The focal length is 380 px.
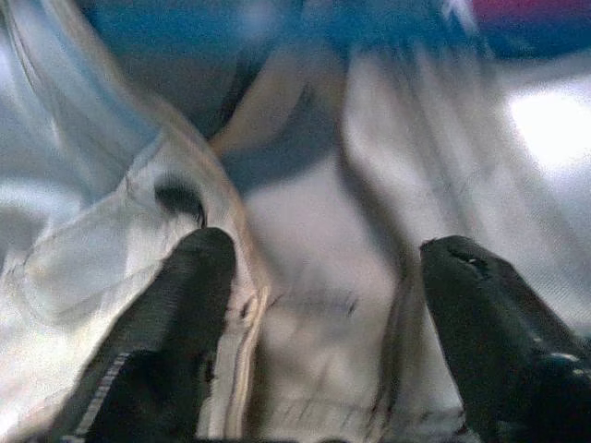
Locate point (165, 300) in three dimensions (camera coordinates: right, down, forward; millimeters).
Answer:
(-24, 14, 68)

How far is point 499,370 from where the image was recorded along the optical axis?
0.216ft

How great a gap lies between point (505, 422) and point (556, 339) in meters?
0.017

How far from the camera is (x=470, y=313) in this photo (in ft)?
0.246

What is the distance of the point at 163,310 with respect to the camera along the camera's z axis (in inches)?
2.60

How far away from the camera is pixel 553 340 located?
0.061 metres

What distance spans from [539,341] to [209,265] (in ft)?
0.209

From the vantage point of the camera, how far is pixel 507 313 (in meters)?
0.066

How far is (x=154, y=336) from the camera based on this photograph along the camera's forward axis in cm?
6.1

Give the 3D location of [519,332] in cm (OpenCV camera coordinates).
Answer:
(3.7, 1.8, 6.3)

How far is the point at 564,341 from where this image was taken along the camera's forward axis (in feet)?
0.201

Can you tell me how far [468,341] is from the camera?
0.076 m

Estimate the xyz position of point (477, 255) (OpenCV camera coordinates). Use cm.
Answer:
(4.0, 0.7, 8.3)

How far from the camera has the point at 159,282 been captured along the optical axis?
7.4 centimetres
